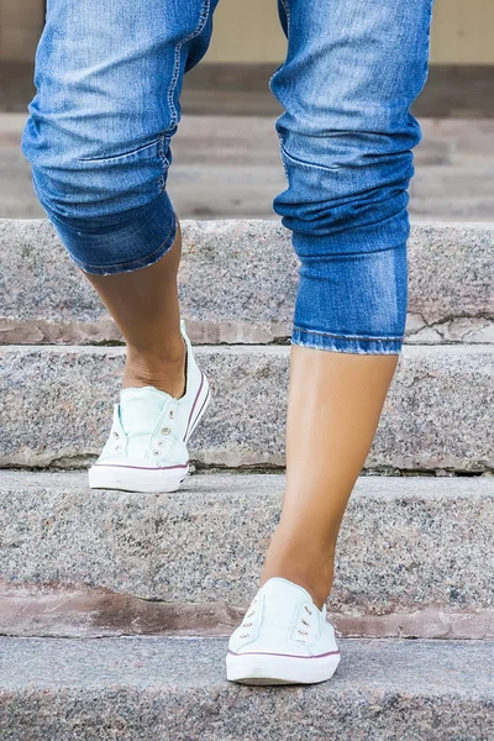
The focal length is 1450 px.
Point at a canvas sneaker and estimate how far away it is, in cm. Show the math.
Pixel: (152, 435)
Edges: (115, 488), (198, 367)
Apparent size = √((198 − 115)² + (488 − 367)²) = 147 px
Physical size ≈ 14.5 cm
Distance = focal length × physical size / apparent size = 1450 × 14.5 / 147 = 143.0 cm
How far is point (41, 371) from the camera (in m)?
1.621
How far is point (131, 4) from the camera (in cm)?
118.1
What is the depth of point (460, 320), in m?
1.803
